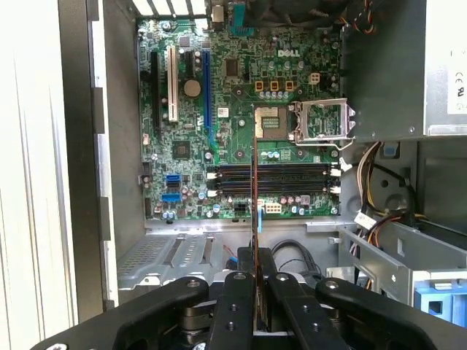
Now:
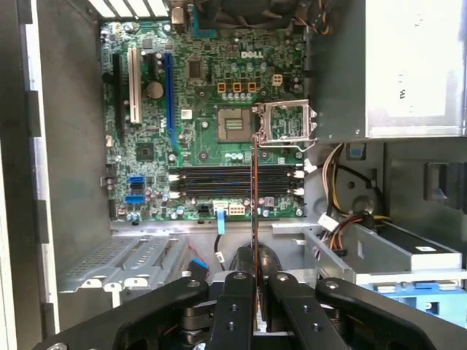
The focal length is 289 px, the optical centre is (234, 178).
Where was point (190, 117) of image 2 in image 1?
[226, 115]
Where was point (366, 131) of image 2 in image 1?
[424, 129]
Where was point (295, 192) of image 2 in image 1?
[332, 190]
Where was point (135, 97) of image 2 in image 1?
[173, 95]
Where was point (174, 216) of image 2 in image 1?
[209, 215]
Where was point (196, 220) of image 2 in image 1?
[231, 218]
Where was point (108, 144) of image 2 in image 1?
[144, 142]
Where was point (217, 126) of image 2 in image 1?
[254, 124]
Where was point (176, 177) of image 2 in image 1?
[214, 175]
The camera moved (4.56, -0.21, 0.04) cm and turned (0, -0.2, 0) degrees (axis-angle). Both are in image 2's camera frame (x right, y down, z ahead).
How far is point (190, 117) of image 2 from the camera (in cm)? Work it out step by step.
Match in image 1: (226, 115)
Lens distortion: small
Corrected for the turn = (226, 115) rotated by (0, 0.2, 0) degrees = (227, 115)
Shift in x = 227 − 190 = 37 px
Pixels from centre = 227 − 234 = -7 px
Depth = (focal length × move right − pixels from centre × move ahead) / shift = (289 × 4.56 − (-7) × 0.04) / 37 = (1317.84 − (-0.28)) / 37 = 1318.12 / 37 = 35.6 cm
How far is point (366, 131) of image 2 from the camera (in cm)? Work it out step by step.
Match in image 1: (424, 129)
Lens distortion: small
Corrected for the turn = (424, 129) rotated by (0, 0.2, 0) degrees = (425, 129)
Shift in x = 425 − 366 = 59 px
Pixels from centre = 425 − 234 = 191 px
Depth = (focal length × move right − pixels from centre × move ahead) / shift = (289 × 4.56 − 191 × 0.04) / 59 = (1317.84 − 7.64) / 59 = 1310.2 / 59 = 22.2 cm
